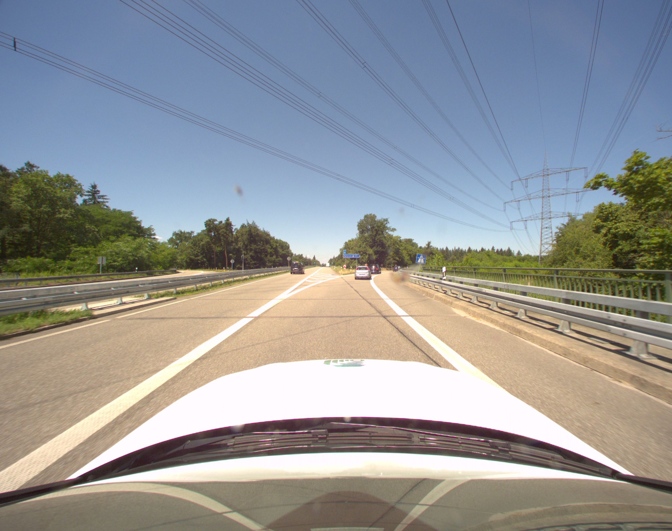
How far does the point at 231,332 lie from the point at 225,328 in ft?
1.84

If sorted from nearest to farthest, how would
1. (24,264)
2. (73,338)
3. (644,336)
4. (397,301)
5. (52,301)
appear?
(644,336)
(73,338)
(52,301)
(397,301)
(24,264)

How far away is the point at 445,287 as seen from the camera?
1136 centimetres

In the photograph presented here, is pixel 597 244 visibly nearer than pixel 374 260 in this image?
Yes

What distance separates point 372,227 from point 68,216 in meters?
61.6

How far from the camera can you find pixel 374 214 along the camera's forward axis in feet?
257

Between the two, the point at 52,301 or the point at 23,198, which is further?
the point at 23,198

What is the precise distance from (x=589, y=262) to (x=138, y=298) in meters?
32.9

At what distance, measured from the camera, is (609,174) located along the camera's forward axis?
728 centimetres

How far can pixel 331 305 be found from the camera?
948cm

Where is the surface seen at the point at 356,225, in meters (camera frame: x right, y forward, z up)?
(4.98, 78.39, 11.92)

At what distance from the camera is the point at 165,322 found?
22.3 ft

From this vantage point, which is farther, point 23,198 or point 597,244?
point 23,198

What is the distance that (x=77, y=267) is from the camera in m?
34.1

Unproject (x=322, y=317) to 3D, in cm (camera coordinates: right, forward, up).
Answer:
(-54, 727, -152)

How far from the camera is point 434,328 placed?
19.6ft

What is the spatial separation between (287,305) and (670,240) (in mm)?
12400

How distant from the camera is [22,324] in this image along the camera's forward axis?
576 centimetres

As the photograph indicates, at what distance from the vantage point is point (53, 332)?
19.2 ft

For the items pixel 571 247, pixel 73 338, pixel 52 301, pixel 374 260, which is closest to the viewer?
pixel 73 338

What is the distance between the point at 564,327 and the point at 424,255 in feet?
59.9

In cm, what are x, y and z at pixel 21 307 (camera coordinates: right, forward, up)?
(-778, 613, -105)

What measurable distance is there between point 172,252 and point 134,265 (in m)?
16.9
